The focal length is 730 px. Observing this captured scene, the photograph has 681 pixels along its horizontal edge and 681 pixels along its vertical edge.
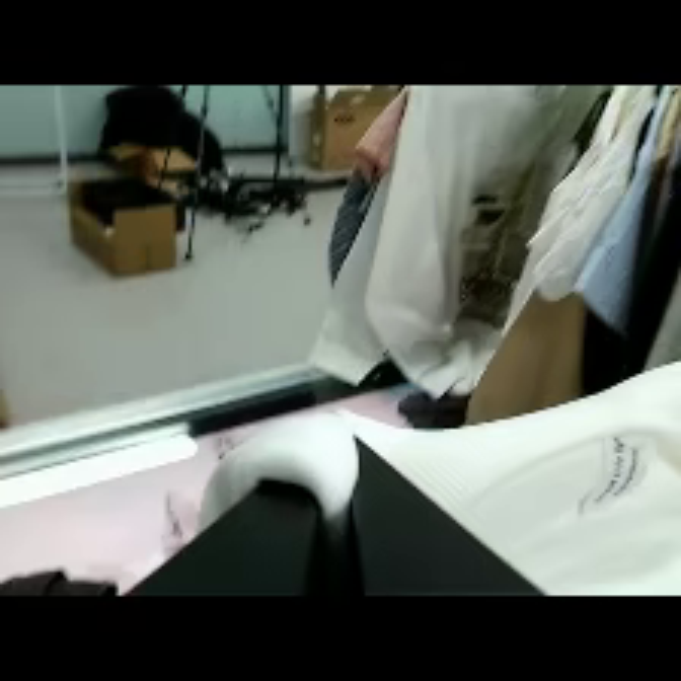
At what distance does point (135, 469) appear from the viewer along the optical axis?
987 mm

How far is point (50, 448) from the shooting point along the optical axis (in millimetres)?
982
